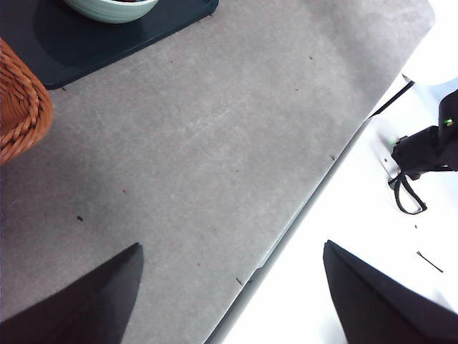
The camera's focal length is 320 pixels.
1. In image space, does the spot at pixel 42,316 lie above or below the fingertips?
In the image, the spot at pixel 42,316 is below the fingertips.
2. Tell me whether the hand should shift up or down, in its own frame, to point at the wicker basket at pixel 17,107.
You'd move up.
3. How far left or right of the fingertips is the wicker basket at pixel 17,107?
I'd say 15.6 centimeters to the left.
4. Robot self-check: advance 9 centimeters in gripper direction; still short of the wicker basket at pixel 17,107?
Yes
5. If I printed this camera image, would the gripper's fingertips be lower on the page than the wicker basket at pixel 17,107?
Yes.
